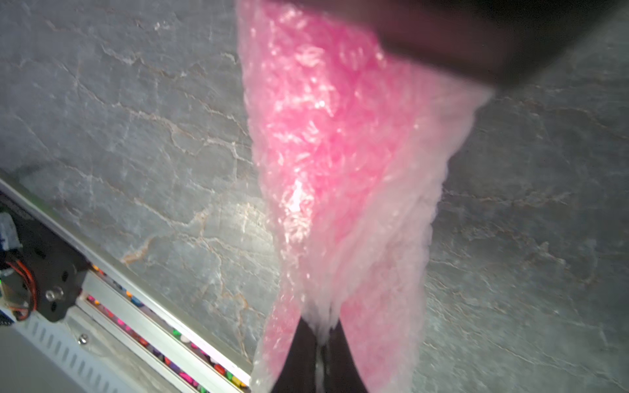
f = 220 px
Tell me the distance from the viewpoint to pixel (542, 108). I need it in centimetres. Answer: That's 13.8cm.
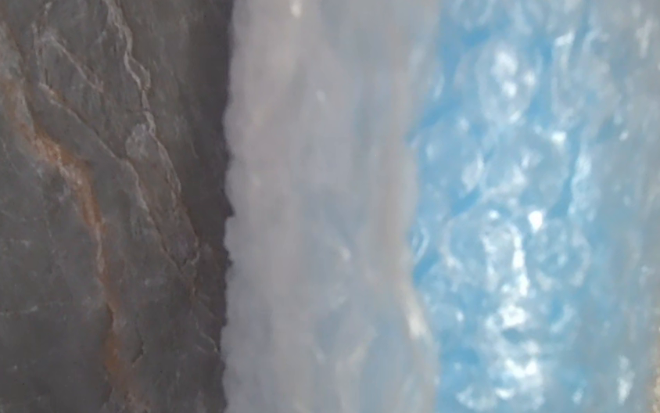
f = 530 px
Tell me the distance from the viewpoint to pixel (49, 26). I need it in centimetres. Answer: That's 18.0cm.
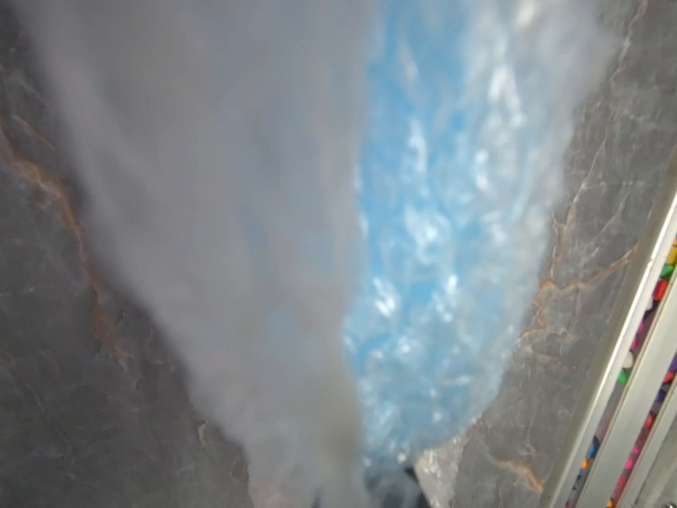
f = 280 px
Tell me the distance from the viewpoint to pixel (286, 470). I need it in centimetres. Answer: That's 15.8cm.
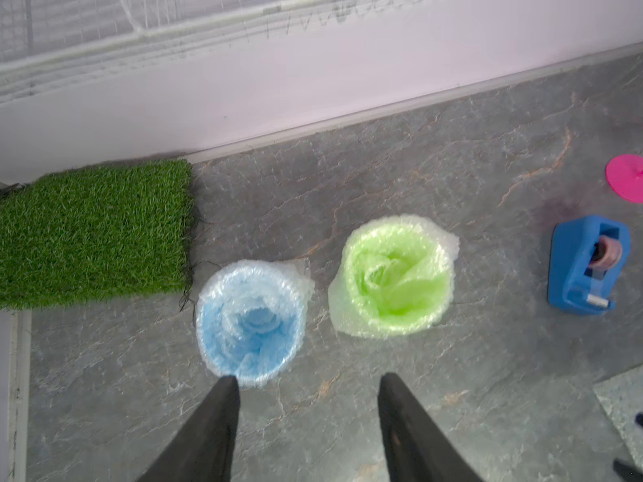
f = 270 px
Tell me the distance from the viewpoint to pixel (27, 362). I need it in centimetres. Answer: That's 37.1cm.
